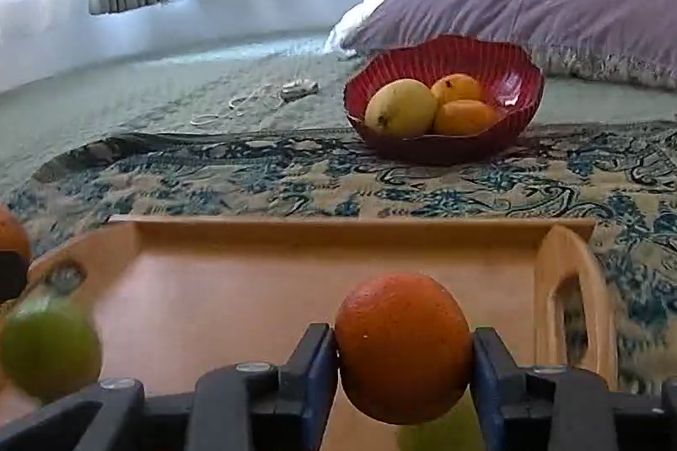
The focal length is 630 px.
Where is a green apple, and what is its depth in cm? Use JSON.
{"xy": [47, 340], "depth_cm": 26.9}
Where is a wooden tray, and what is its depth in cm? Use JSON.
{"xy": [183, 297], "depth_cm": 39.3}
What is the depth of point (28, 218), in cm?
56.2
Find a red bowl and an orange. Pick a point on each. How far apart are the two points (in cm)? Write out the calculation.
Red bowl: pixel (511, 81), depth ~ 67.9 cm
Orange: pixel (459, 119), depth ~ 63.6 cm
Difference in the image plane ~ 7.7 cm
Depth difference = 67.9 - 63.6 = 4.3 cm
Total distance = sqrt(difference in the image plane**2 + depth difference**2) = sqrt(7.7**2 + 4.3**2) = 8.8 cm
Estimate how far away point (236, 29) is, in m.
1.846
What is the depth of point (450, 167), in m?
0.617
